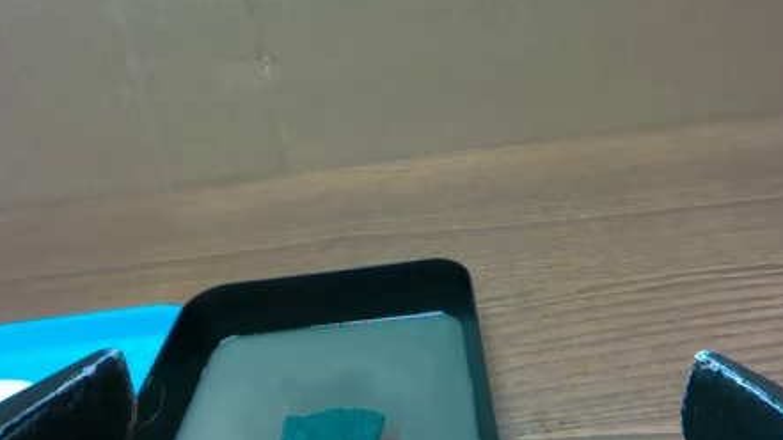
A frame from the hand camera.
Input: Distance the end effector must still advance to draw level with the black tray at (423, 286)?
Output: 24.1 cm.
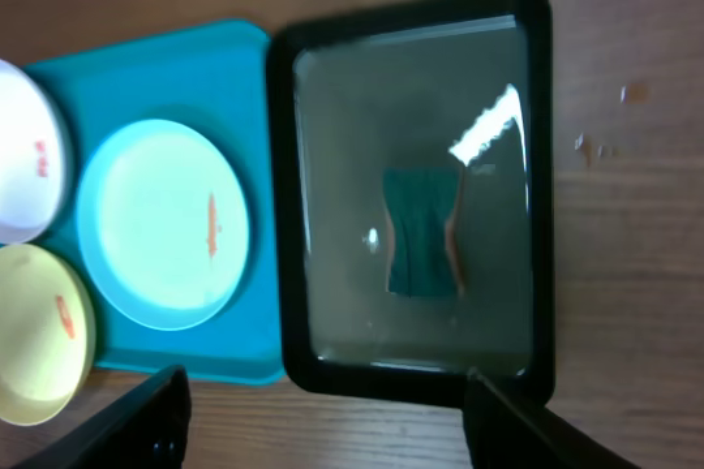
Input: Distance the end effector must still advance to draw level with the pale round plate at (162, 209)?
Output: 29.1 cm.
